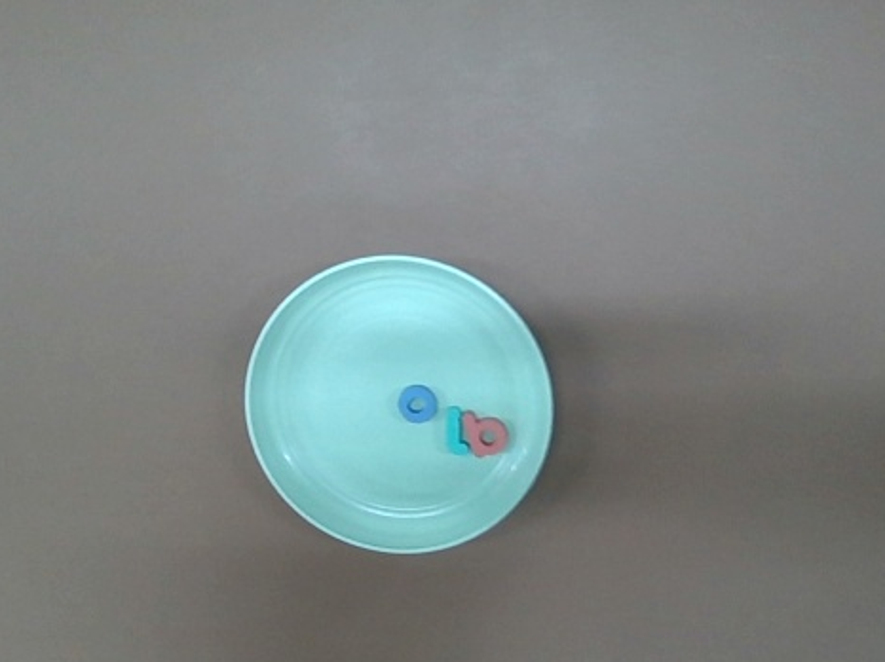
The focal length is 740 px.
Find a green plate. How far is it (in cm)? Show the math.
Location: (375, 329)
Edges: (245, 404), (551, 404)
Apparent size = 551 - 245 = 306 px
Real size ≈ 19.6 cm
Depth = focal length × real size / apparent size = 740 × 19.6 / 306 = 47.4 cm
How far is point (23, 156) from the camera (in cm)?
46.1
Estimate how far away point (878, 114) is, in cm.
42.7
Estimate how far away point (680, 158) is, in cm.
44.0
